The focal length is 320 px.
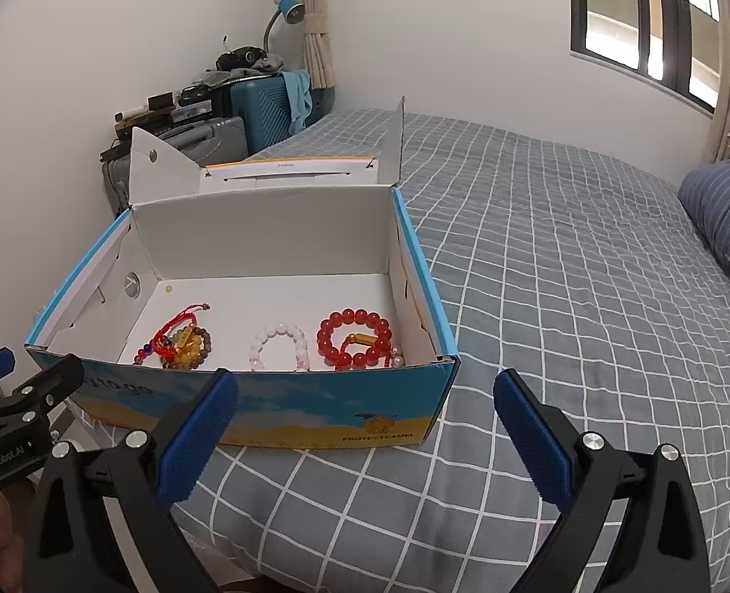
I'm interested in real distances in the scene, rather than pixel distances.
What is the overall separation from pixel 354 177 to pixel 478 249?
0.255 metres

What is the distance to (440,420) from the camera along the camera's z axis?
10.04 inches

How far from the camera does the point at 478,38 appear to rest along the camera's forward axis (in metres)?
0.833

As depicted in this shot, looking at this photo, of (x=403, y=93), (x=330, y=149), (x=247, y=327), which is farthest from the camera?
(x=403, y=93)

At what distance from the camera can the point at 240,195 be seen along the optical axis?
321 millimetres

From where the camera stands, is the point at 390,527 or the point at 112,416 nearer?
the point at 390,527

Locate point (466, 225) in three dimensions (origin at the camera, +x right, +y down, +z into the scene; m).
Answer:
(0.179, -0.125, 0.530)

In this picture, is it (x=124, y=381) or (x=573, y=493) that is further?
(x=124, y=381)

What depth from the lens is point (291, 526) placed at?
182mm

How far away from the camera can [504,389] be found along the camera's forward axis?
3.94 inches

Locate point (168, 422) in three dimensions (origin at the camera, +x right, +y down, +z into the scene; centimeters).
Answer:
(-5.5, 3.6, 7.1)

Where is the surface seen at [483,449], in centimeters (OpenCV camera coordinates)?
(9.7, 12.7, 22.8)

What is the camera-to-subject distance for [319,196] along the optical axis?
330 millimetres

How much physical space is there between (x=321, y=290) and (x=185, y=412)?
0.989 feet

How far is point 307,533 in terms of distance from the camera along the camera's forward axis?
17.8cm

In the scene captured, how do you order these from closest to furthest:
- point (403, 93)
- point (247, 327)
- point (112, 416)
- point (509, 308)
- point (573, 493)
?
1. point (573, 493)
2. point (112, 416)
3. point (247, 327)
4. point (509, 308)
5. point (403, 93)

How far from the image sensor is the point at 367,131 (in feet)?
3.335

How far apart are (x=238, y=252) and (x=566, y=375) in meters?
0.401

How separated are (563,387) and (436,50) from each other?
1.230 meters

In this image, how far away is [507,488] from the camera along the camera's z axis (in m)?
0.197

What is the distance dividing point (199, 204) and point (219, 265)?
8.8 centimetres

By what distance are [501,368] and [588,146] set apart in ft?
3.741

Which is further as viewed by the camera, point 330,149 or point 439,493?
point 330,149
